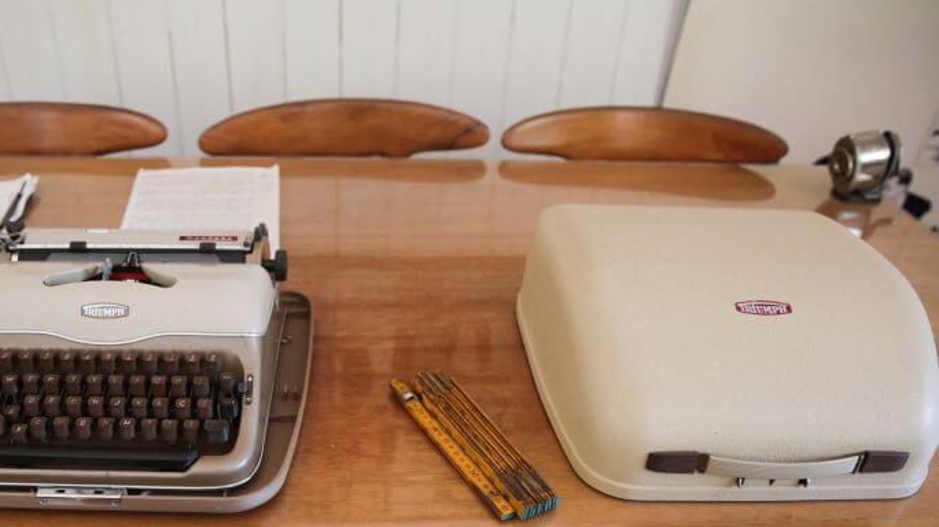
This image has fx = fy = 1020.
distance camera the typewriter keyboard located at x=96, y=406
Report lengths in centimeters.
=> 86.7 cm
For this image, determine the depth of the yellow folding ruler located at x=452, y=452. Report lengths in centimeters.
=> 92.9 cm
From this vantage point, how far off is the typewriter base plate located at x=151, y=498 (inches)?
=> 33.2 in
